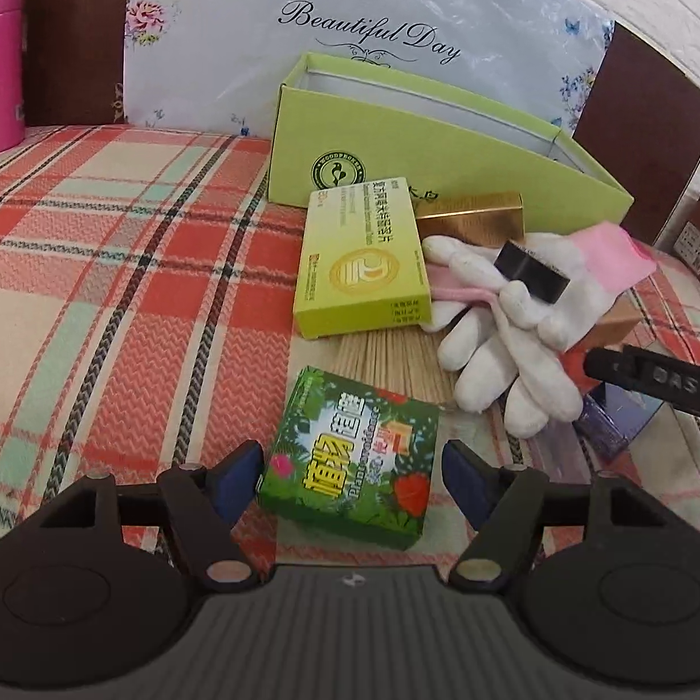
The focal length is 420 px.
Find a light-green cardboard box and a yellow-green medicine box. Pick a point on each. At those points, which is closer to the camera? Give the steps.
Light-green cardboard box: pixel (350, 122), depth ≈ 23.8 cm
Yellow-green medicine box: pixel (363, 276), depth ≈ 20.5 cm
Depths: 20.5 < 23.8
Answer: yellow-green medicine box
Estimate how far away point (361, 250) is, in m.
0.22
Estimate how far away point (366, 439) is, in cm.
15.1
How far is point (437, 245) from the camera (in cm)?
23.7
